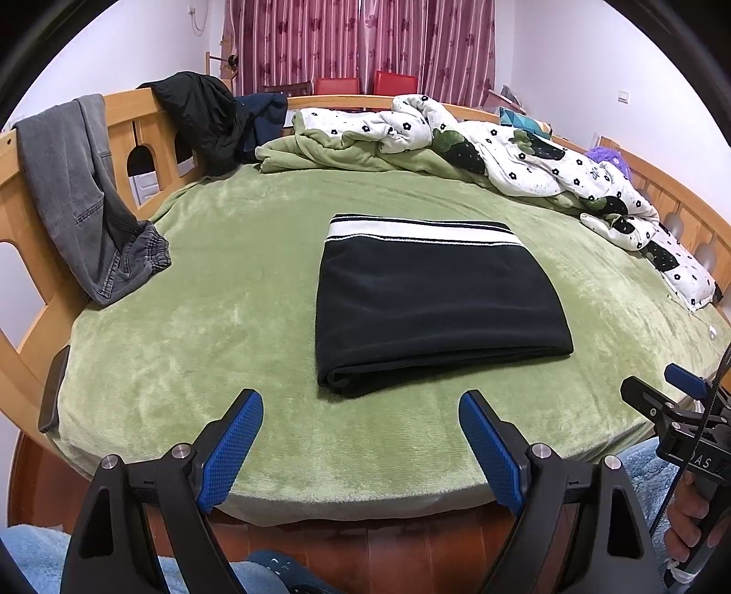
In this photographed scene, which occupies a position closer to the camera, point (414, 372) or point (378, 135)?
point (414, 372)

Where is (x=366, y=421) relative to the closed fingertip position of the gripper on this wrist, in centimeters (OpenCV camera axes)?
(0.5, 6.1, 12.1)

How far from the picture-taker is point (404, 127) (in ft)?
2.38

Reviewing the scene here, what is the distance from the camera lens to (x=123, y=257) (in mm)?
413

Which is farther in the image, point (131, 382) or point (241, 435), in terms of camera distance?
point (131, 382)

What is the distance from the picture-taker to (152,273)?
1.342ft

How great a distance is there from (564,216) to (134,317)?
1.18 metres

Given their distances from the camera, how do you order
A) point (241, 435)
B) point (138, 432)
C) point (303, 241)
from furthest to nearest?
point (303, 241) > point (138, 432) > point (241, 435)

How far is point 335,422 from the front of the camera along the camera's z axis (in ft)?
0.81

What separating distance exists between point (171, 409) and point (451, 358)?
11.67 inches

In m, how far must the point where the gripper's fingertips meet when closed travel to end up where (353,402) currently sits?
0.14

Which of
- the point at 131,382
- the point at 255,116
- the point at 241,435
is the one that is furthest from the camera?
the point at 255,116

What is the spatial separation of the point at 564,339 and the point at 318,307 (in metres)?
0.32

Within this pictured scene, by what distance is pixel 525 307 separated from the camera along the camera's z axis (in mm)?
320

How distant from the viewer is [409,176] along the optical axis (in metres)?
0.80

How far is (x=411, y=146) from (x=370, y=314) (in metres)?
0.74

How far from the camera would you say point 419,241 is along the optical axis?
0.40 m

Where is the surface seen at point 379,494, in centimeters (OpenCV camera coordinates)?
(1.5, 15.0, 20.7)

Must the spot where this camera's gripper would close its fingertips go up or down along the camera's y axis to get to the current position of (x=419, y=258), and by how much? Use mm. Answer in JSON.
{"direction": "up", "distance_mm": 116}

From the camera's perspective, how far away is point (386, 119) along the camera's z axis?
2.389 feet

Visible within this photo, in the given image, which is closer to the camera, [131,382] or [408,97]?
[131,382]

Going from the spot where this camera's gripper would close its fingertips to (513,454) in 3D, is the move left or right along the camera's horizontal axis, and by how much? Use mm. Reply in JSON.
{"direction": "right", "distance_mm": 46}

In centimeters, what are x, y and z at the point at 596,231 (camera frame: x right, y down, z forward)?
(81.1, -30.0, 68.5)

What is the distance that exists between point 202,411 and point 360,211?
49.9cm

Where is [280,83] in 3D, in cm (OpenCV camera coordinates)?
(-68.0, -196.2, 167.3)

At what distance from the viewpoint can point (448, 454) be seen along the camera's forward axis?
0.23 metres

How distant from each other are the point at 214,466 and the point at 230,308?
323 millimetres
